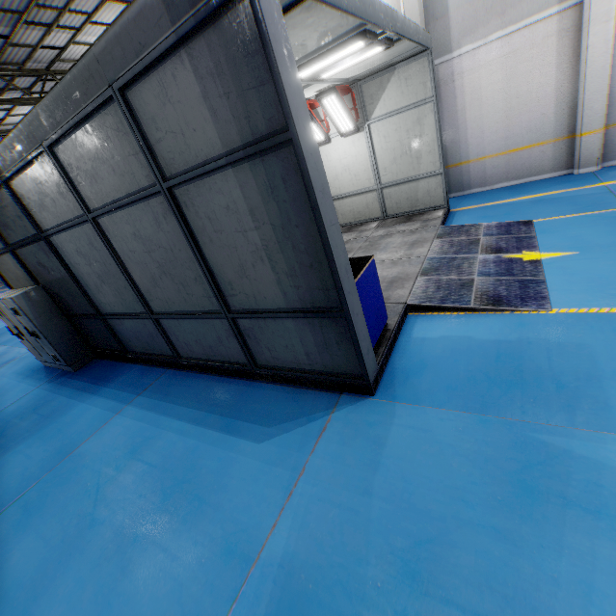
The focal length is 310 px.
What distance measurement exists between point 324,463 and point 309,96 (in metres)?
9.41

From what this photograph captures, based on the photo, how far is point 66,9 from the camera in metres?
9.78

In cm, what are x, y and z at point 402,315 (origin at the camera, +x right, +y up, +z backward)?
(159, -13, -518)

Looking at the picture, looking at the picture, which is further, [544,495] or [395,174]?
[395,174]

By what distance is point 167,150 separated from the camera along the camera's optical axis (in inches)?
137

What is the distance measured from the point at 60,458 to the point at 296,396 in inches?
157

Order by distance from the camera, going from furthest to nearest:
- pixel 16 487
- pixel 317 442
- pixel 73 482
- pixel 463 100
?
pixel 463 100 > pixel 16 487 > pixel 73 482 > pixel 317 442

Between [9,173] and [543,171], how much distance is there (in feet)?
43.2

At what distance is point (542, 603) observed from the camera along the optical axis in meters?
2.01

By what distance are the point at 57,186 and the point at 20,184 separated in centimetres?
117

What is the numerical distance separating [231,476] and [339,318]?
7.36 ft

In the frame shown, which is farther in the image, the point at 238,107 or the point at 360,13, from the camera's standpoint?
the point at 360,13

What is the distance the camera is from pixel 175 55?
9.32 ft

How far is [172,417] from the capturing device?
16.2 ft

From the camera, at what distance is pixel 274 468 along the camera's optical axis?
3.54 m

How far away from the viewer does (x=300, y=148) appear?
272 cm

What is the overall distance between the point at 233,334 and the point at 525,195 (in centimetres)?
916

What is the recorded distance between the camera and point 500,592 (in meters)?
2.11

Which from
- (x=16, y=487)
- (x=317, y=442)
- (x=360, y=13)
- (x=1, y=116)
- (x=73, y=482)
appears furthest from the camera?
(x=1, y=116)

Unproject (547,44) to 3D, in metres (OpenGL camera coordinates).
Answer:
(6.29, 6.92, -8.10)

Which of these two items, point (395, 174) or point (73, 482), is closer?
point (73, 482)

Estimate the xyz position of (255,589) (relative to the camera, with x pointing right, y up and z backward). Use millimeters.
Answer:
(-433, -2346, -2575)

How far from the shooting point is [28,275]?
7342 mm
